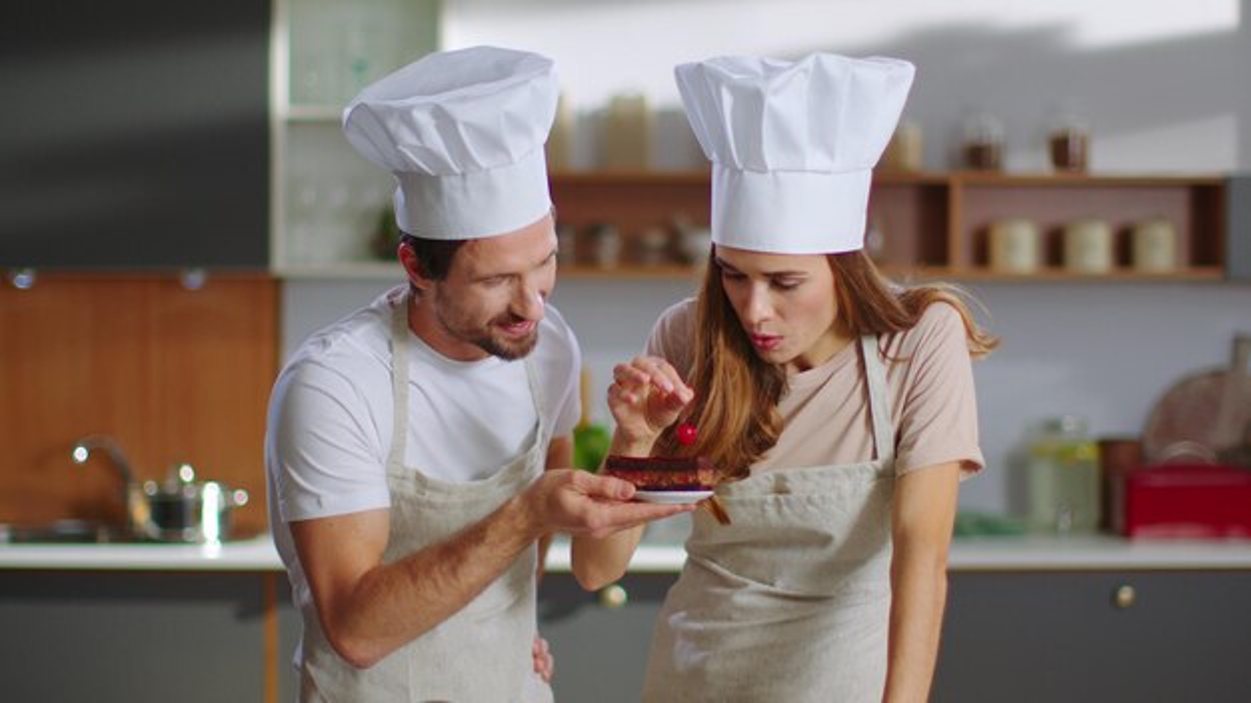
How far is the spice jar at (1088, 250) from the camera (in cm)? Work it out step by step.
Endpoints: (1088, 219), (1088, 274)
Real span ≈ 14.0 cm
Span in the image = 274 - 219 = 55 px
Focal length ≈ 1700 px
Distance = focal length * real span / span in the image = 1700 * 14.0 / 55 = 432.7 cm
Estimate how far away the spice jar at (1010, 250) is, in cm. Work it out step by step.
Endpoints: (1014, 218), (1014, 274)
Real span ≈ 14.2 cm
Span in the image = 274 - 218 = 56 px
Distance = focal length * real span / span in the image = 1700 * 14.2 / 56 = 431.1 cm
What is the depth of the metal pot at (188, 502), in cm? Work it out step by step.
Endpoints: (127, 499), (249, 499)
Real span ≈ 30.0 cm
Span in the image = 249 - 127 = 122 px
Distance = focal length * real span / span in the image = 1700 * 30.0 / 122 = 418.0 cm
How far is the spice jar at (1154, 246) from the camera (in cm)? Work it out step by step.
Endpoints: (1154, 219), (1154, 274)
Real span ≈ 13.9 cm
Span in the image = 274 - 219 = 55 px
Distance = focal length * real span / span in the image = 1700 * 13.9 / 55 = 429.6 cm
